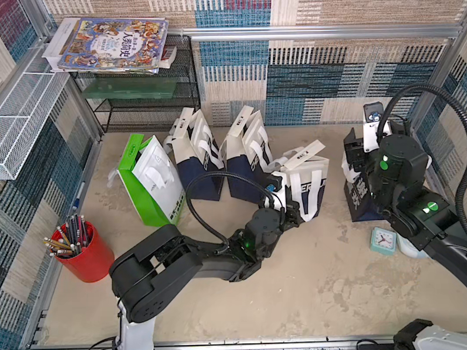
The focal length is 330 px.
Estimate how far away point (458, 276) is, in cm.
48.0
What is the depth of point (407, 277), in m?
0.88
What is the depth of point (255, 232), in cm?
65.9
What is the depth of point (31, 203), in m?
0.89
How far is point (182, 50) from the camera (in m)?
0.98
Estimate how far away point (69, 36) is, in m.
0.84
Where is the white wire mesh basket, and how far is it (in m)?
(2, 149), 0.720 m
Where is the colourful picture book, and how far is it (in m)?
(112, 44), 0.817 m
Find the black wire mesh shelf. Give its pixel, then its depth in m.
(118, 115), 1.216 m
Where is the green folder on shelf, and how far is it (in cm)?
(104, 87), 100.2 cm
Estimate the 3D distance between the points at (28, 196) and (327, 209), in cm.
84.5
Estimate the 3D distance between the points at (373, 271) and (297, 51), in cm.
68.3
